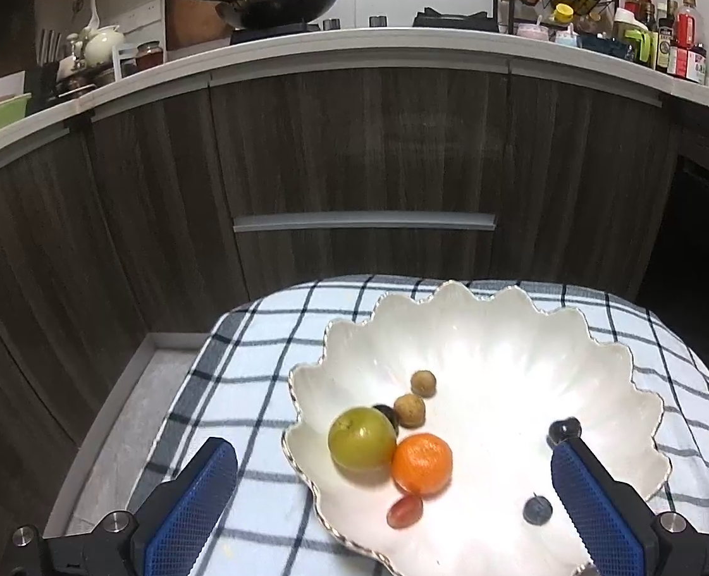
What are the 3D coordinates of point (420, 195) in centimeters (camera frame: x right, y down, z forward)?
(13.5, -19.4, 78.7)

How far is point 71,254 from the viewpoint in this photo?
0.754 meters

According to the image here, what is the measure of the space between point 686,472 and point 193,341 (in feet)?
3.847

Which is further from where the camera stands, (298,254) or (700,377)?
(298,254)

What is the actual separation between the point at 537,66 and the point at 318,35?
0.409m

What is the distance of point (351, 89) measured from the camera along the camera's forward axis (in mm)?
678

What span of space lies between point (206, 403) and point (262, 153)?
58.2 centimetres

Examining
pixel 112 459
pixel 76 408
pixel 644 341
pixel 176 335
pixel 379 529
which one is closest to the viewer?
pixel 379 529

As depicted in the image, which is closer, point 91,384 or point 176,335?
point 91,384

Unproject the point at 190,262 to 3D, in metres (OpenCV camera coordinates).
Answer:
(-0.421, -0.072, 0.937)

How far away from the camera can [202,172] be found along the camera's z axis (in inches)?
31.47

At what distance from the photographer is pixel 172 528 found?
6.6 centimetres

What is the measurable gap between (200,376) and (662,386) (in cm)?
48.2

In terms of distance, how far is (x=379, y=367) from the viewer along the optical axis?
1.115 ft

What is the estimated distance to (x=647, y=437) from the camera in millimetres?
208

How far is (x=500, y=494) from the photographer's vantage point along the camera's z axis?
0.792 feet

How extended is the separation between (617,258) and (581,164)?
0.268 metres

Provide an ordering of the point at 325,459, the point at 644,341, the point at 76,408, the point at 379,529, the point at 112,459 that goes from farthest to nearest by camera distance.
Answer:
the point at 112,459
the point at 76,408
the point at 644,341
the point at 325,459
the point at 379,529

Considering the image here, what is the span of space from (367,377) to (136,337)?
0.965 m

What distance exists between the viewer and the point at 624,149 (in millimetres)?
646

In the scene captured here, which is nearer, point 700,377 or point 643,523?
point 643,523

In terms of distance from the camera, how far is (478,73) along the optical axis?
627 mm

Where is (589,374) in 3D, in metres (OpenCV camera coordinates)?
(0.206, 0.073, 0.291)
